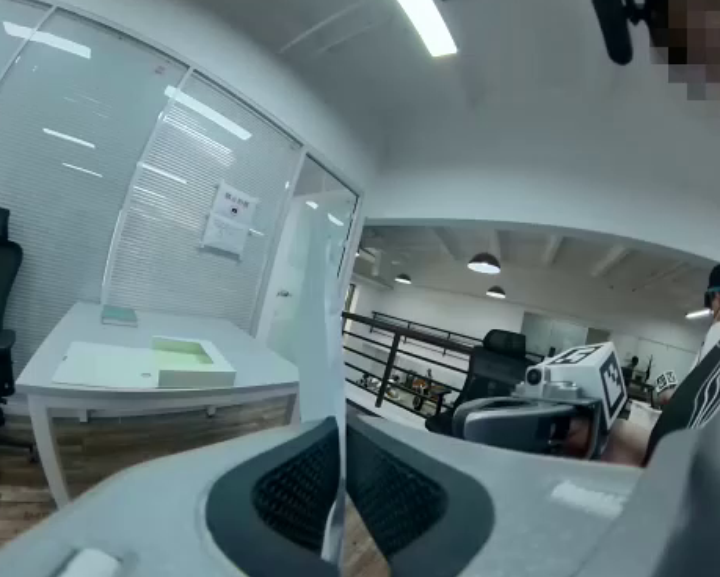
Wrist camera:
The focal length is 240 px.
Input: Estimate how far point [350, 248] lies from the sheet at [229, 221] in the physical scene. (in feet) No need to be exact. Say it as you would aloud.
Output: five feet
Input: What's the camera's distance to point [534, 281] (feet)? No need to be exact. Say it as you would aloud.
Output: sixteen feet
